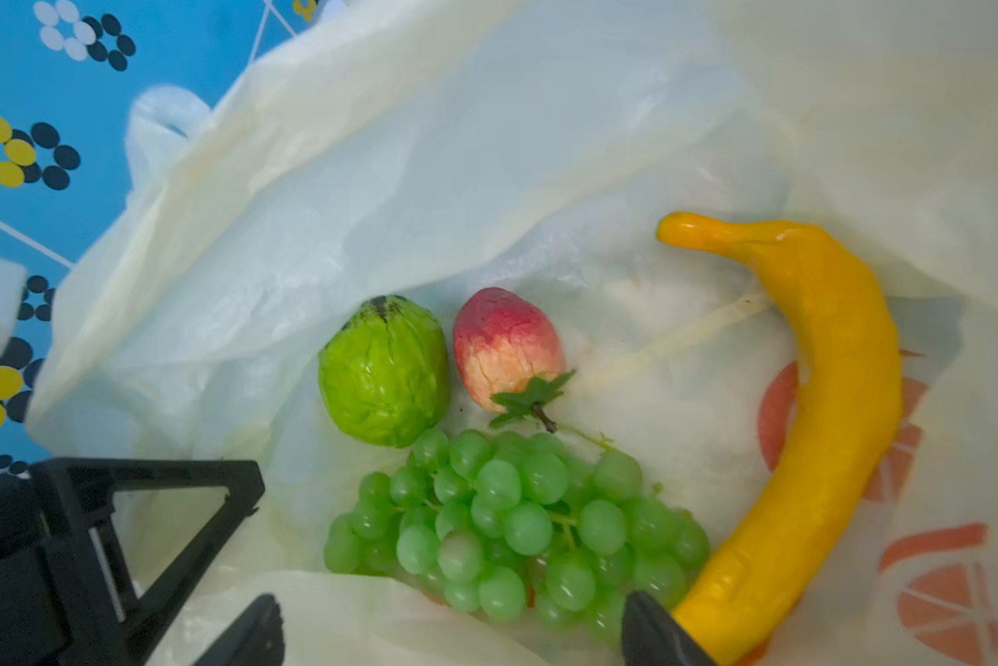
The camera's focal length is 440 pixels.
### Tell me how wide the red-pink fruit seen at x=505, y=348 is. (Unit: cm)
4.6 cm

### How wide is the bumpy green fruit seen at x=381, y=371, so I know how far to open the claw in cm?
6.5 cm

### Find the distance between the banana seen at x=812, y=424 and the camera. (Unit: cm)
16.3 cm

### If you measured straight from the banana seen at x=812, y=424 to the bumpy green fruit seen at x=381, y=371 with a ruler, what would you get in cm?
17.1 cm

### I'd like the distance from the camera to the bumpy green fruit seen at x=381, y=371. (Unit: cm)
21.0 cm

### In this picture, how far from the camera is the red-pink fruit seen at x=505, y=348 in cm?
20.0 cm

